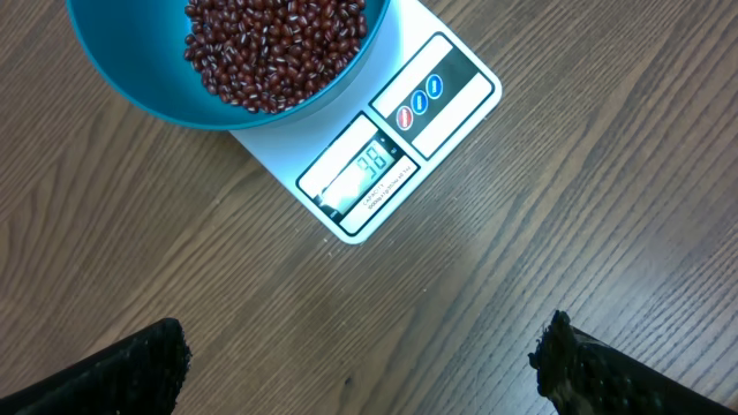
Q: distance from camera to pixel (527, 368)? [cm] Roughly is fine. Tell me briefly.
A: About 26 cm from the camera.
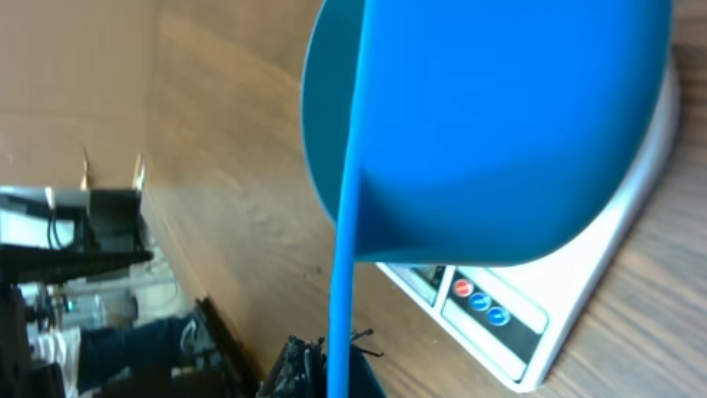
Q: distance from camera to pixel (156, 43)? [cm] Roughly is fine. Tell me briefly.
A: About 87 cm from the camera.
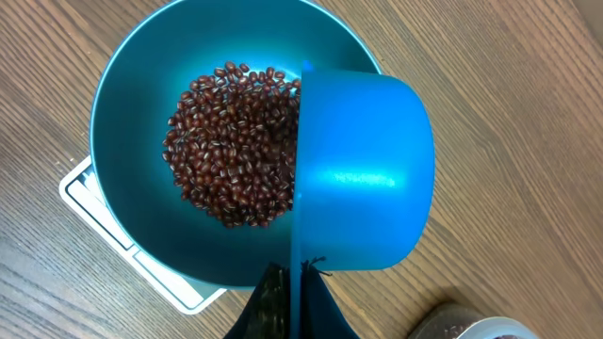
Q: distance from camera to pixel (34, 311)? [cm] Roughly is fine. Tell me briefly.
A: About 25 cm from the camera.
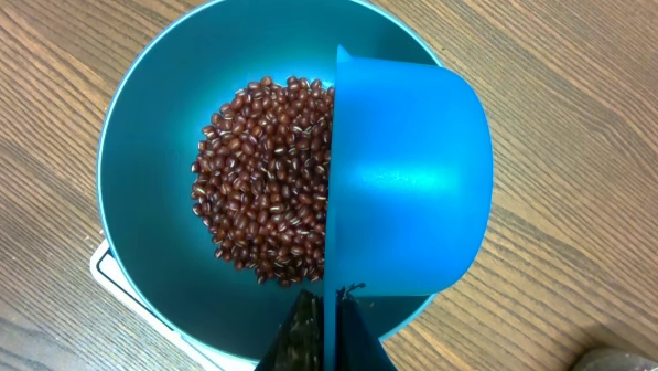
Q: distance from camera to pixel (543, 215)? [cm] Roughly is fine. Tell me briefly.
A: About 27 cm from the camera.
